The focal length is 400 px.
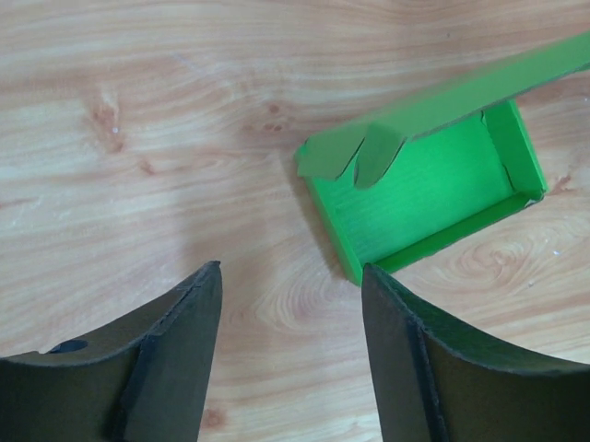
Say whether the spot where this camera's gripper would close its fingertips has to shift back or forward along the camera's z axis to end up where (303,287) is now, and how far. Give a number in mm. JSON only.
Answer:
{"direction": "forward", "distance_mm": 79}

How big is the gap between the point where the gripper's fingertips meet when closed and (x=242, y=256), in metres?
0.079

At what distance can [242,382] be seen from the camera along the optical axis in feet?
0.724

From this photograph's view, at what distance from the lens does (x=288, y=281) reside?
0.227 metres

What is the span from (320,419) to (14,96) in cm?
24.2

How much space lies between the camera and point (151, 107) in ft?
0.715

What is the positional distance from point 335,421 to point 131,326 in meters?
0.181

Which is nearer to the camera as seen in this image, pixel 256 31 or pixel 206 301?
pixel 206 301

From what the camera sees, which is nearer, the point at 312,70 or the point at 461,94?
the point at 461,94

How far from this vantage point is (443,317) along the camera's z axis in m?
0.096

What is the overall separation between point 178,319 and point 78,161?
158mm

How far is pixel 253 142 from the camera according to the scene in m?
0.227

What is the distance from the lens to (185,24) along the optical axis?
22.3 centimetres

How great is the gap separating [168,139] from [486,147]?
0.193 metres

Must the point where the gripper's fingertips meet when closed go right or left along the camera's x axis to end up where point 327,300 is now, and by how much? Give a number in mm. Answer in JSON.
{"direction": "right", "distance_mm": 20}

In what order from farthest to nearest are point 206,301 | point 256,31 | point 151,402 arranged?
point 256,31, point 206,301, point 151,402

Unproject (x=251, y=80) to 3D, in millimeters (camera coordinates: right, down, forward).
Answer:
(-25, -80, 228)

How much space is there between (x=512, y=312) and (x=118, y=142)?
25.7 centimetres

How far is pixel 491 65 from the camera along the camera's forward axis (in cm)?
25.6

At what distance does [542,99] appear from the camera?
26.1cm

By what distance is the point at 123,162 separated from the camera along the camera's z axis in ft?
0.703

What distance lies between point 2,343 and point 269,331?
137 mm

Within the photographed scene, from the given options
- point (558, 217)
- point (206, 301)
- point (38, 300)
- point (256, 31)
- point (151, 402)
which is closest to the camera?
point (151, 402)

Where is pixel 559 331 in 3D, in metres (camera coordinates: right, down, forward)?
(0.172, 0.072, 0.256)

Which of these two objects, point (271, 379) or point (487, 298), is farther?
point (487, 298)

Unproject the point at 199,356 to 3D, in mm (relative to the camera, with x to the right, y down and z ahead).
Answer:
(-27, 38, 111)

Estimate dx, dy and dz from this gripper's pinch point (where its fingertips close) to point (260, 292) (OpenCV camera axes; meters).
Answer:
(-0.018, 0.021, 0.075)
